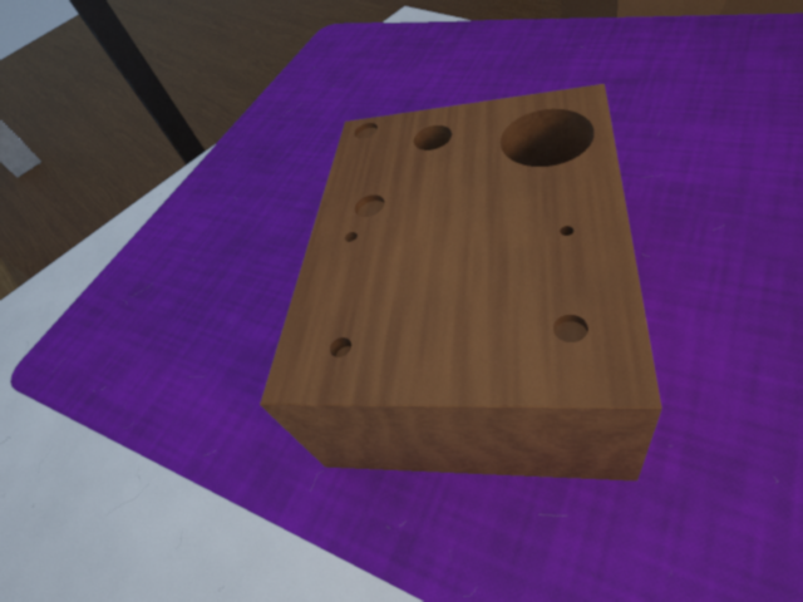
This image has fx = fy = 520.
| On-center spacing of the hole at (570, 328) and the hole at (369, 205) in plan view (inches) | 4 |
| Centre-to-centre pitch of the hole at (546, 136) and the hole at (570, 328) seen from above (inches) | 4 |
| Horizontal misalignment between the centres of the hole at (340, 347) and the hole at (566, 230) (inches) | 4 |
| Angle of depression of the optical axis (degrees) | 51 |
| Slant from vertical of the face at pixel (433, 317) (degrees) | 90 |
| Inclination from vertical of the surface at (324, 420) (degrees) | 0 |
